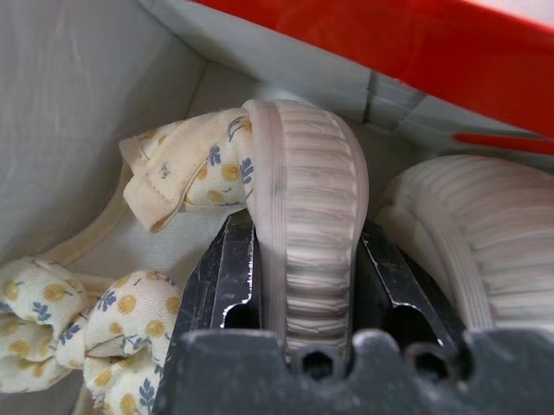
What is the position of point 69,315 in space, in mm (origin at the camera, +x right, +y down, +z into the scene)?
(-58, 31, 96)

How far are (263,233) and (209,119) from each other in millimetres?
39

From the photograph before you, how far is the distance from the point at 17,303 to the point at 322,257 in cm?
9.2

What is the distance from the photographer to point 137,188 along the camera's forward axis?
97 millimetres

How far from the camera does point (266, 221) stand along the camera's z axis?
69 mm

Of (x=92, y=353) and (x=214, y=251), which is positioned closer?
(x=214, y=251)

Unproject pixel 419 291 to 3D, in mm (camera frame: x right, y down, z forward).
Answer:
(27, 16, 62)

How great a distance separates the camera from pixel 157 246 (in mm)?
119

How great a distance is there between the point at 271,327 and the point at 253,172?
31 mm

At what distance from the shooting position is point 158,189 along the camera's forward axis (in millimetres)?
94

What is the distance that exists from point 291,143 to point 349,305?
36 mm

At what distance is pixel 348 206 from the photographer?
0.072 m

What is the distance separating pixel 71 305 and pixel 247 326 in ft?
0.211

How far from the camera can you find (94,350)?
9.1 centimetres

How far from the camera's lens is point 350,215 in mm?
71

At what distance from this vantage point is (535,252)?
0.060 metres

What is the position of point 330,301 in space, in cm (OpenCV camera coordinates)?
(1.1, 1.9, 7.0)

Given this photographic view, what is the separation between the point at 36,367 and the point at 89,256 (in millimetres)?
37

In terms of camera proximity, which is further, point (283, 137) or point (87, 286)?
point (87, 286)

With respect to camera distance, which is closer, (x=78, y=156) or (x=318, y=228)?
(x=318, y=228)

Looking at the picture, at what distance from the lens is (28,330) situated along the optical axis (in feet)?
0.326
